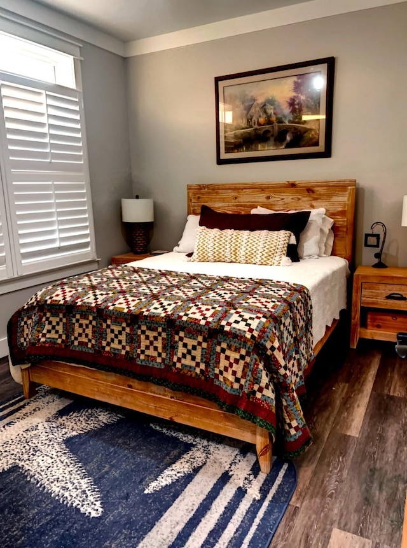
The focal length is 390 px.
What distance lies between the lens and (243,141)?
3.68m

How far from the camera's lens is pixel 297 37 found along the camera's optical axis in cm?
329

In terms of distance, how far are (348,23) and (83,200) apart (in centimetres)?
269

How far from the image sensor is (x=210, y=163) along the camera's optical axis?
3.90m

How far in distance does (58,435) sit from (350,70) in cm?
336

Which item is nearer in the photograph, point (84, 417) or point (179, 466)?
point (179, 466)

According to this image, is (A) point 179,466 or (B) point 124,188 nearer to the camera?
(A) point 179,466

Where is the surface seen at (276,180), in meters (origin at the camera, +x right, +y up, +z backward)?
(0.68, 0.87, -3.61)

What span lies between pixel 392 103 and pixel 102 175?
8.78 feet

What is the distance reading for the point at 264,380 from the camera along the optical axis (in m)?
1.62

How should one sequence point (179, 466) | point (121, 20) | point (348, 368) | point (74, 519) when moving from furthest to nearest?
1. point (121, 20)
2. point (348, 368)
3. point (179, 466)
4. point (74, 519)

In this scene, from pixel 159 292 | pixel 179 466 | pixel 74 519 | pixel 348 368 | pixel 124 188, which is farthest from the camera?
pixel 124 188

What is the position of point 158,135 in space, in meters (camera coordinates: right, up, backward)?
(-0.48, 1.47, -4.12)

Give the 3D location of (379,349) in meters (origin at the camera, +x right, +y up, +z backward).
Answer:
(1.38, -0.59, -3.04)

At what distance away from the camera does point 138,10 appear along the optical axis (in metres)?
3.24

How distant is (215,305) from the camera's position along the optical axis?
1895mm

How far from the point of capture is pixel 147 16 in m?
3.38

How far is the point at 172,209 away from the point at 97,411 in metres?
2.46

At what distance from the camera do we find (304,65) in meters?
3.29

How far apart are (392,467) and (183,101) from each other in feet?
11.7

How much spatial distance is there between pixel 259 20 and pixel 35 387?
3448mm

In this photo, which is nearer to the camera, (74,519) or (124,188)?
(74,519)

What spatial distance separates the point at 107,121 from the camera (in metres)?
3.93
